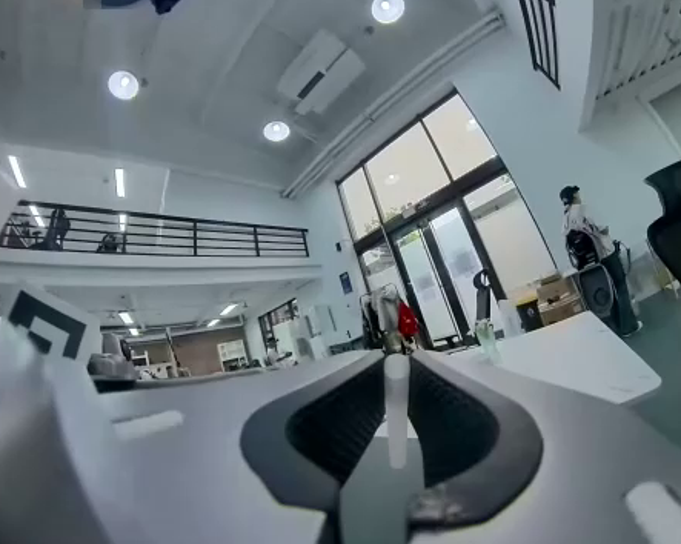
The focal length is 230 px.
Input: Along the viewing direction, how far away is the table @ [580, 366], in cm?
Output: 34.7
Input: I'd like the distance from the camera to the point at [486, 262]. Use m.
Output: 2.913
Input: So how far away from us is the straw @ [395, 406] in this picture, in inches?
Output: 4.0
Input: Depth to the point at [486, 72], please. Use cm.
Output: 220.4
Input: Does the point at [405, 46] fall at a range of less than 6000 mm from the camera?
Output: Yes
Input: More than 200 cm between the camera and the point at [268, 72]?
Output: Yes
